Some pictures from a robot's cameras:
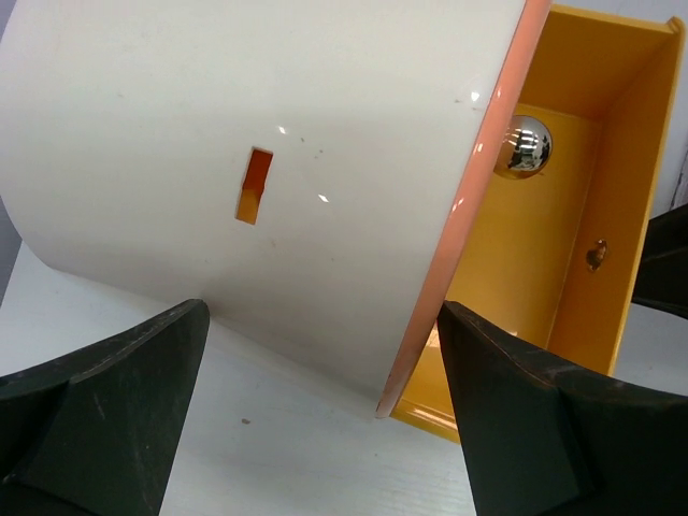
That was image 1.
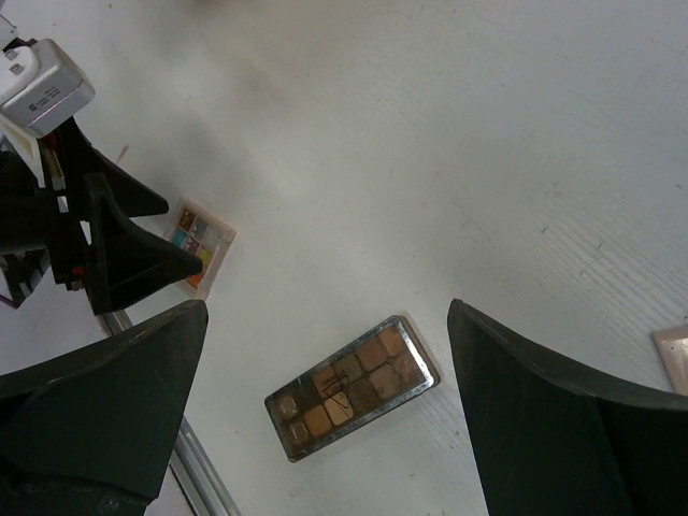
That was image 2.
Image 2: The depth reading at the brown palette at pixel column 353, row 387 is 29.5 centimetres.
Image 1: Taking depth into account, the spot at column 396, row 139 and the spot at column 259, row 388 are 28.2 centimetres apart.
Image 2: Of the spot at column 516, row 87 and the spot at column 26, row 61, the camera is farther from the spot at column 516, row 87.
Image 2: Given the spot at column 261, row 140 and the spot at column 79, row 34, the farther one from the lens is the spot at column 79, row 34.
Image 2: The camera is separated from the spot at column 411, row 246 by 28.8 centimetres.
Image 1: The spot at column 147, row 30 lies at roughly 12.7 centimetres from the camera.
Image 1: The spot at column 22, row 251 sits 40.2 centimetres from the camera.
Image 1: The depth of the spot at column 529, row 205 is 25.3 centimetres.
